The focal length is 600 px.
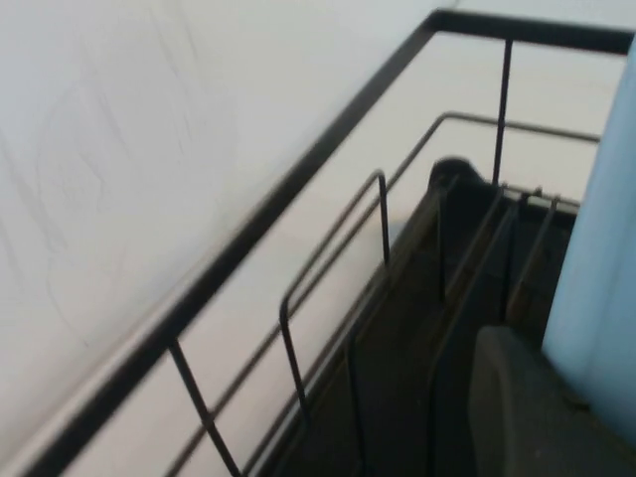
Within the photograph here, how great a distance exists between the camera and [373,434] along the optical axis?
0.841 ft

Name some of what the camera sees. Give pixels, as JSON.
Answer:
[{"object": "plate", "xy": [601, 229]}]

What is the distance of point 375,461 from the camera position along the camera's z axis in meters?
0.25
